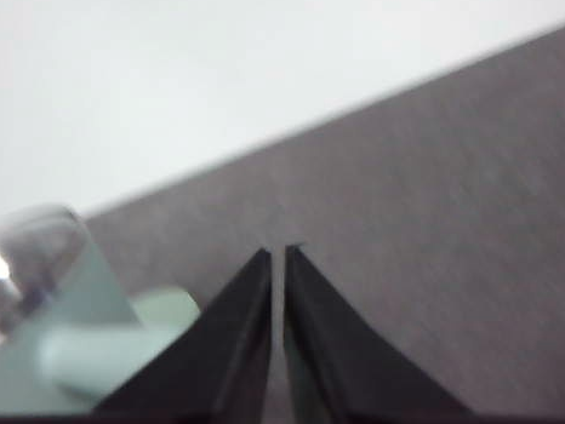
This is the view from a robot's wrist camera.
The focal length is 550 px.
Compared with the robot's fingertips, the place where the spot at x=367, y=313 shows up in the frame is lower.
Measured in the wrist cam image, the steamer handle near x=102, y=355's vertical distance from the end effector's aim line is 10.6 centimeters down.
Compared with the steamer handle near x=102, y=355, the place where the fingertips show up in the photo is higher.
